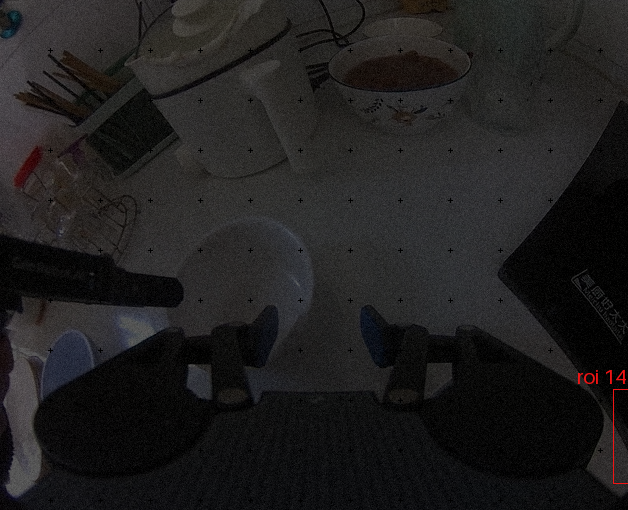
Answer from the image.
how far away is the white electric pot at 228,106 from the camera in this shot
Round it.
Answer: Approx. 24 cm.
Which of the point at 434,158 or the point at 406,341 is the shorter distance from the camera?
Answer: The point at 406,341.
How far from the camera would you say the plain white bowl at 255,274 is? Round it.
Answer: Approx. 24 cm.
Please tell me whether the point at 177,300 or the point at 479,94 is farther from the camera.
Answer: The point at 479,94.
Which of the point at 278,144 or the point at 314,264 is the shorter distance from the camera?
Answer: The point at 314,264.
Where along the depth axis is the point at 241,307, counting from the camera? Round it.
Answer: Approx. 23 cm.
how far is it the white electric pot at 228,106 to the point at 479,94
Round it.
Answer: Approx. 26 cm.
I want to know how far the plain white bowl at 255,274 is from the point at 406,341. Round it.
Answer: Approx. 18 cm.
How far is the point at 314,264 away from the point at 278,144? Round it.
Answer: Approx. 14 cm.
